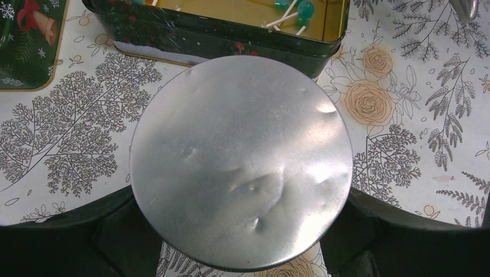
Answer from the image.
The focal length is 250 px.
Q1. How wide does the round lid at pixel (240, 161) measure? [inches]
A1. Maybe 3.1 in.

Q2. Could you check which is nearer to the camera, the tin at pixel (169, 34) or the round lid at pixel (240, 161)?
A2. The round lid, I think.

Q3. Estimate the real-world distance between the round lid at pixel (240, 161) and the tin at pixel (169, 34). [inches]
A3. They're about 4.8 in apart.

